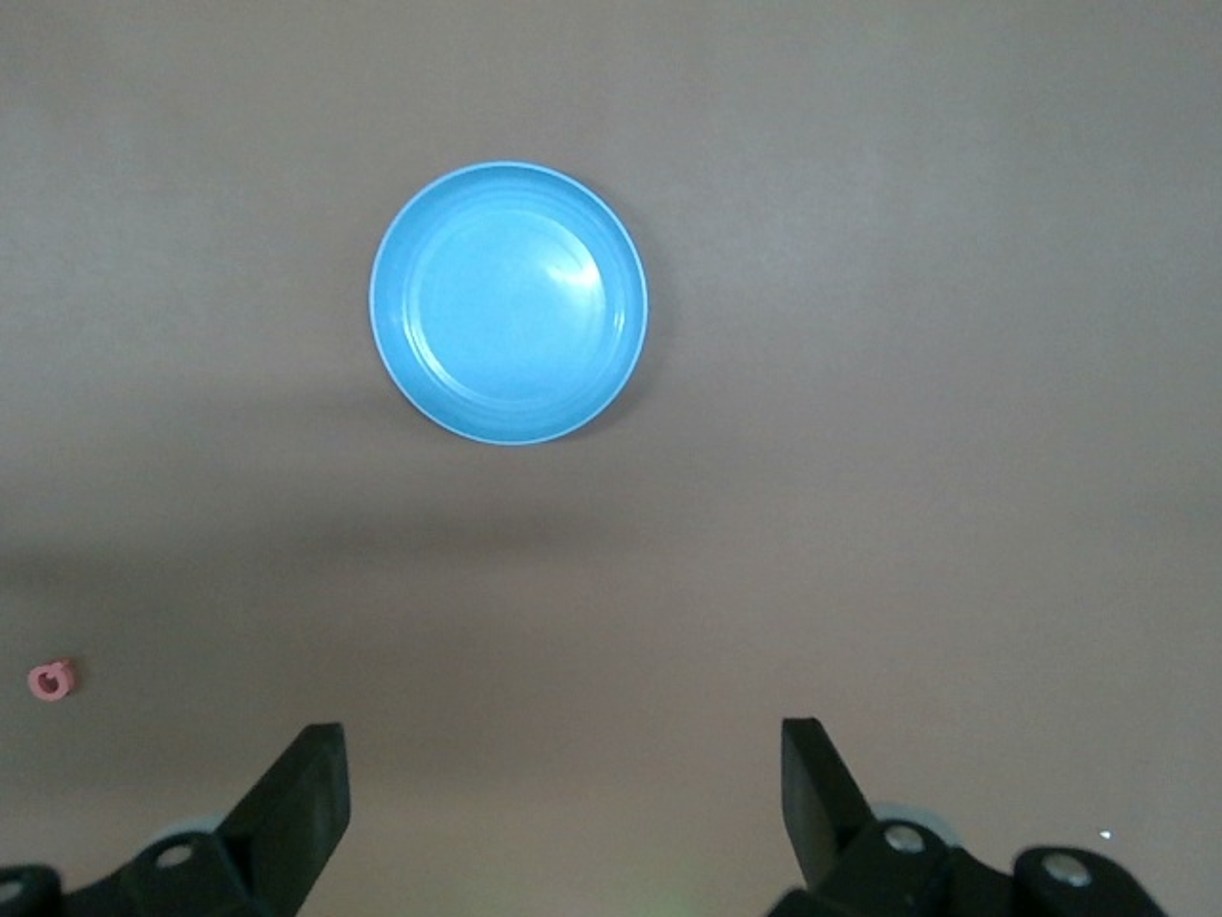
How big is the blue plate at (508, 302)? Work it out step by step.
Physical size ~ 19.6 cm
Edges: (508, 163), (508, 444)
Apparent size = 444 - 163 = 281 px
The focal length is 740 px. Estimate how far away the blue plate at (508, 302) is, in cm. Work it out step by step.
Depth = focal length * physical size / apparent size = 740 * 19.6 / 281 = 51.6 cm
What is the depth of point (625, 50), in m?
0.508
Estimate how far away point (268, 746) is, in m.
0.627
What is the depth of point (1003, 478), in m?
0.563
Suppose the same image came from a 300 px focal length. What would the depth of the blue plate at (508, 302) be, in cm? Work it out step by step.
Depth = focal length * physical size / apparent size = 300 * 19.6 / 281 = 20.9 cm
